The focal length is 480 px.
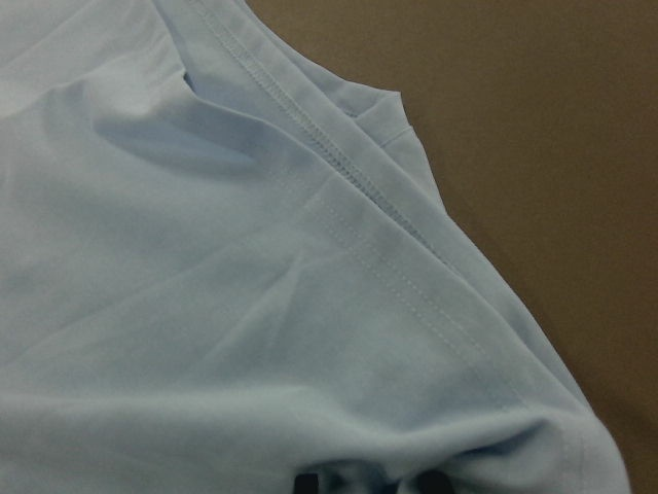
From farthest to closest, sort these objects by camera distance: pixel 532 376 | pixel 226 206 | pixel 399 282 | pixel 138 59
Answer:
pixel 138 59 → pixel 226 206 → pixel 399 282 → pixel 532 376

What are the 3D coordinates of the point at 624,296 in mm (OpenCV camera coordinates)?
(100, 18, 162)

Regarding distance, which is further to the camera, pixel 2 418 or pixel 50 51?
pixel 50 51

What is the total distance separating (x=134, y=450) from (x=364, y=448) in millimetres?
90

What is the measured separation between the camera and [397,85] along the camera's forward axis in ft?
0.690

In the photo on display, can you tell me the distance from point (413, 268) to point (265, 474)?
0.299ft

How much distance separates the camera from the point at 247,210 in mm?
205

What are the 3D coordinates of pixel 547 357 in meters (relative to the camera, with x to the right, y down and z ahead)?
(0.073, 0.038, 0.160)

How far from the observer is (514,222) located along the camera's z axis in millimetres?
178

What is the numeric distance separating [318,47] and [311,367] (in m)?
0.149

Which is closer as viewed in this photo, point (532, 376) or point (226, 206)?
point (532, 376)

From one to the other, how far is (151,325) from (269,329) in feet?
0.170

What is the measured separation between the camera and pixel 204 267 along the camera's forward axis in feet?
0.658

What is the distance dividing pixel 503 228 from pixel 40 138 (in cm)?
23.0

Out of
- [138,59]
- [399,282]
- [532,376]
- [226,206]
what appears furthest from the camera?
[138,59]

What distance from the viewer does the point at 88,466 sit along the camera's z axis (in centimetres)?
18.3

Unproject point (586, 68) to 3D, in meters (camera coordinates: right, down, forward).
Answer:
(0.104, -0.072, 0.193)

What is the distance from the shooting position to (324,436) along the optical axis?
16.2 cm

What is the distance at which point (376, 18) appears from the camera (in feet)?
0.741

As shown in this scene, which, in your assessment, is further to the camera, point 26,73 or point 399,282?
point 26,73

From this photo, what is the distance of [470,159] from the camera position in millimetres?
191

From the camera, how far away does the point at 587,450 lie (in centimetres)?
14.4

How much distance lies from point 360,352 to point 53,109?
0.204m
